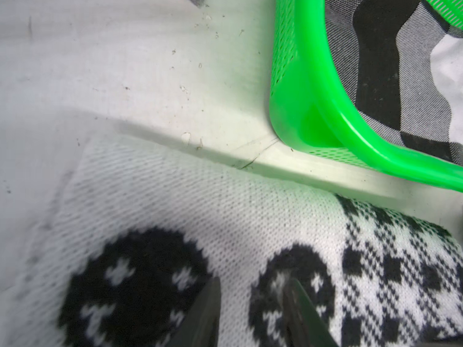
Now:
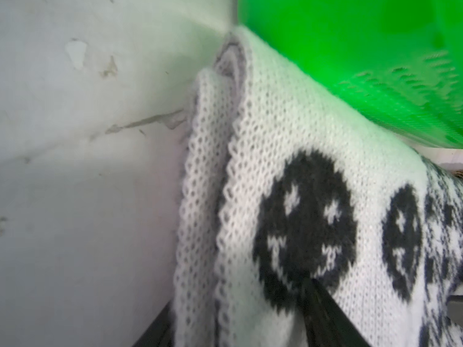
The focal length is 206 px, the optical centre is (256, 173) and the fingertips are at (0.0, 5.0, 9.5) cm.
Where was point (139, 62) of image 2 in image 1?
[213, 140]
